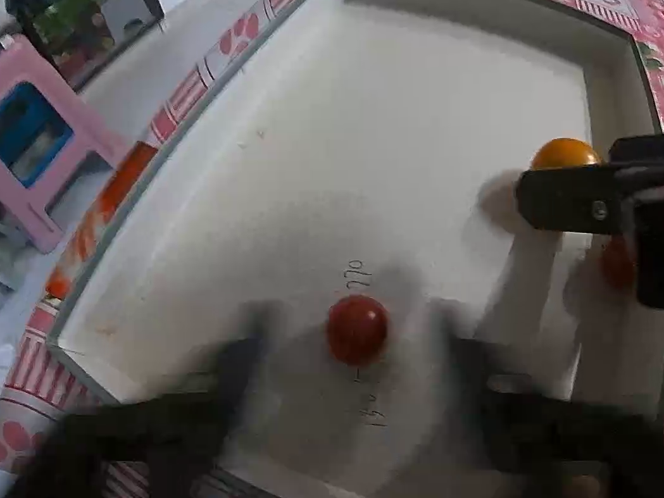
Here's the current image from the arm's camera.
Q1. Depth check: which is nearer the camera, the small red tomato located at x=357, y=329 or the large white shallow box located at x=609, y=42?
A1. small red tomato

Q2. Does the small red tomato located at x=357, y=329 measure less than 0.05 meters from side to side?
A2. Yep

Q3. Say which is more distant from the camera: the orange located at x=564, y=154 or the pink stool located at x=26, y=149.
A3. pink stool

